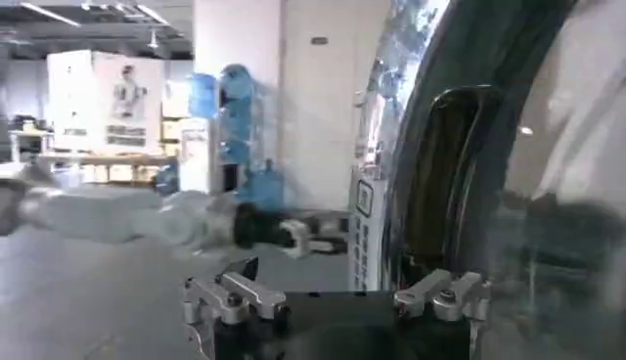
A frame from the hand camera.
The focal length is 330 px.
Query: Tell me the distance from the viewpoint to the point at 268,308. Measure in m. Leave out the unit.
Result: 0.131
